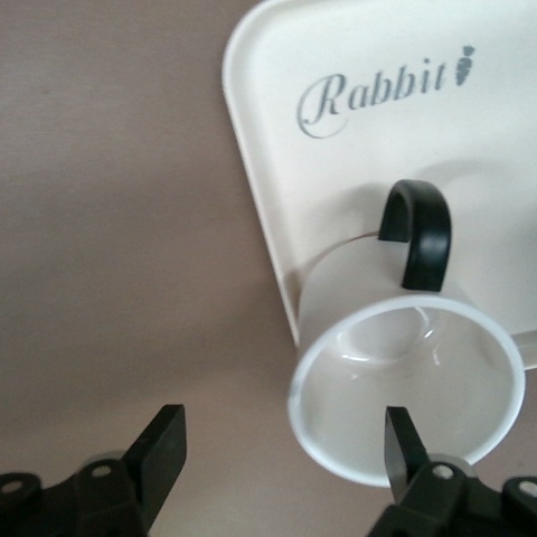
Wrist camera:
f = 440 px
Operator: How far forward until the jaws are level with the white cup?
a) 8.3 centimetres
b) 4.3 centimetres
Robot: a)
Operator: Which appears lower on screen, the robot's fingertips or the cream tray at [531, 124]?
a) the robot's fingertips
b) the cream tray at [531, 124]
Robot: a)
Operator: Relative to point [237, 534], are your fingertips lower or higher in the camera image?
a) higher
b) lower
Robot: a)
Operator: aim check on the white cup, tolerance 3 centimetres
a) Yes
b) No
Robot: b)
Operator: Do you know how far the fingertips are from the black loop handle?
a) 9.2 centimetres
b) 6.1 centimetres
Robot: a)
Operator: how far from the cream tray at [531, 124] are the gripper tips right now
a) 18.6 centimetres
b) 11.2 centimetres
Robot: a)
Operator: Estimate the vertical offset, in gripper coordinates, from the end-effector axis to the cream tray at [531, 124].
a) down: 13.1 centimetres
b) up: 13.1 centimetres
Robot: b)
